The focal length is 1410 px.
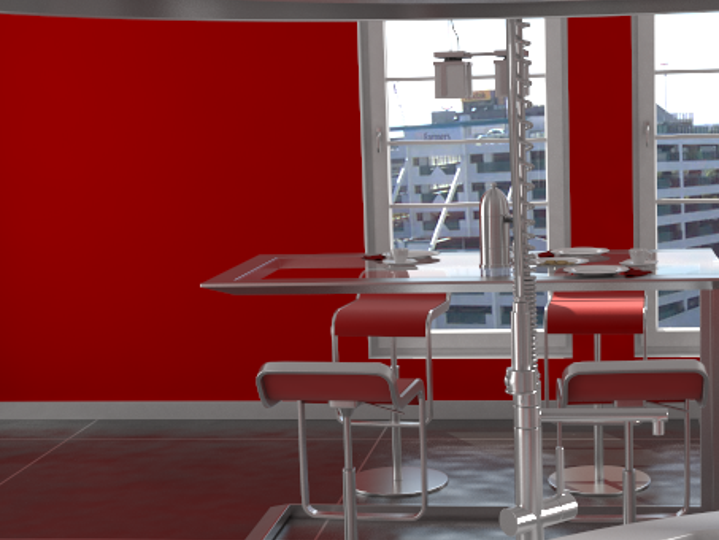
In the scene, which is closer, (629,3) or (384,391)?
(629,3)

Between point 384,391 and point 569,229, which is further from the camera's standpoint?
point 569,229

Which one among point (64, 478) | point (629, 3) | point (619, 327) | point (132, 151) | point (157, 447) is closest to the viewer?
point (629, 3)

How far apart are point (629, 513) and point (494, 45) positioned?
3245 millimetres

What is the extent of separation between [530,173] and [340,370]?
312 centimetres

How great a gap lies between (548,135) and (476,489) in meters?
1.94

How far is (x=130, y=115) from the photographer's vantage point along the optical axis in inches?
275

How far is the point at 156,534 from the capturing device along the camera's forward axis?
5.28m

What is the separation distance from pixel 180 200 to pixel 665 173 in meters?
2.38

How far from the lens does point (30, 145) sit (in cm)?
710

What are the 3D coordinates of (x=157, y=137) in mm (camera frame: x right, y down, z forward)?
(-983, -650, 6987)

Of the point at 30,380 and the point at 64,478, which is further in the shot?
the point at 30,380

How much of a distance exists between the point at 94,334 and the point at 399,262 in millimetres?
2710

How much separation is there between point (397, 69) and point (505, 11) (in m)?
5.99

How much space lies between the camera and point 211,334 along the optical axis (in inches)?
278

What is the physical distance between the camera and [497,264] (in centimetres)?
477

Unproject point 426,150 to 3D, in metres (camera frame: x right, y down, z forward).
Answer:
(0.33, -0.59, 6.89)

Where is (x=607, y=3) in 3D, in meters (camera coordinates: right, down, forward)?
(0.16, -0.18, 0.93)

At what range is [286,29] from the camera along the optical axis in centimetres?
681

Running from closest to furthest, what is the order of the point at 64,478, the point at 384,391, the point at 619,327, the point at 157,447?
the point at 384,391 < the point at 619,327 < the point at 64,478 < the point at 157,447

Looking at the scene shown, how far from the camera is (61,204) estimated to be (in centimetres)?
711

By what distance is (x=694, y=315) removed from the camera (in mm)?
6771

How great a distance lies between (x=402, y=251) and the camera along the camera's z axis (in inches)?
193
